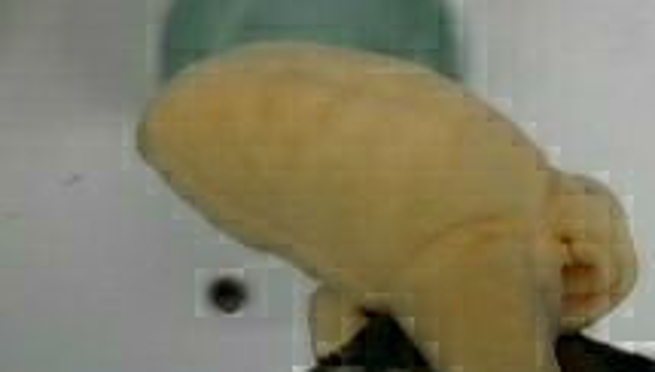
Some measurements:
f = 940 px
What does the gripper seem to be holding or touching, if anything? It seems to be touching a big, rounded, pale yellow object, though the view is too blurry to be sure of its grip.
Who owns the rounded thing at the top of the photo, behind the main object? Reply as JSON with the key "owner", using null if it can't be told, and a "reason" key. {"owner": null, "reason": "The photo doesn't show who owns it."}
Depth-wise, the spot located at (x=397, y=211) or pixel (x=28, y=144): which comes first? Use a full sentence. Between the spot located at (x=397, y=211) and pixel (x=28, y=144), the one closer to the camera is the spot located at (x=397, y=211).
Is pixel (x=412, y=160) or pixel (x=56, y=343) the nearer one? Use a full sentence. For pixel (x=412, y=160) versus pixel (x=56, y=343), closer to the camera is pixel (x=412, y=160).
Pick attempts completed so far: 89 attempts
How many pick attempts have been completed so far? 89 attempts
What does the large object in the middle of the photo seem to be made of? Something soft, perhaps rubber or fabric
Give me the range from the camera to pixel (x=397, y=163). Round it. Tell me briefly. The image puts pixel (x=397, y=163) at a depth of 0.17m.
